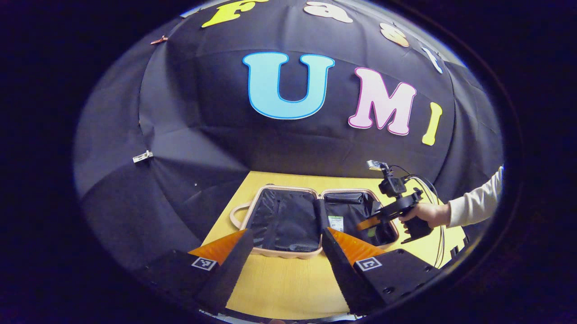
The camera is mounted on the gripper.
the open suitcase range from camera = 41.8 centimeters
